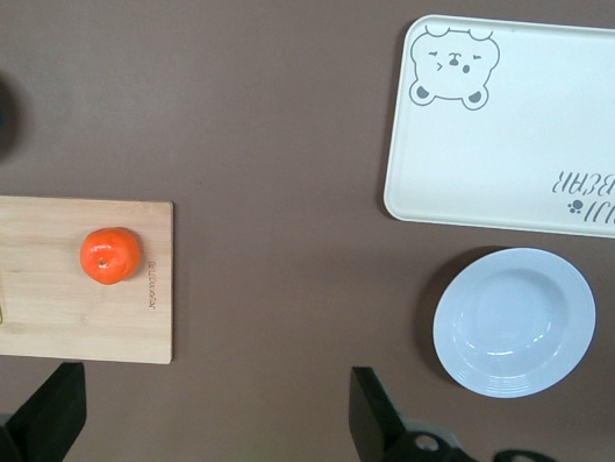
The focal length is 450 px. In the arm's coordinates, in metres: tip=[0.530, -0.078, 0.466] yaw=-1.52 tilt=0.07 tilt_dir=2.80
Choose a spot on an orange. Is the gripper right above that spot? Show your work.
Orange: at (109, 250)
Where the gripper would land: (247, 216)
Error right in the picture ~ -0.174 m
Error up in the picture ~ -0.032 m
Picture right, in the arm's axes = (cos(yaw), sin(yaw)) = (cos(-1.52), sin(-1.52)) = (0.051, -0.999)
Picture up, in the arm's axes = (-sin(yaw), cos(yaw)) = (0.999, 0.051)
Move = error right * picture right + error up * picture up = -0.174 * (0.051, -0.999) + (-0.032) * (0.999, 0.051) = (-0.041, 0.172) m
New position = tip + move = (0.530, -0.078) + (-0.041, 0.172) = (0.489, 0.094) m
Distance to move = sqrt((-0.041)**2 + 0.172**2) = 0.177 m
Lined up (within 0.02 m)? 0.177 >= 0.02, so no
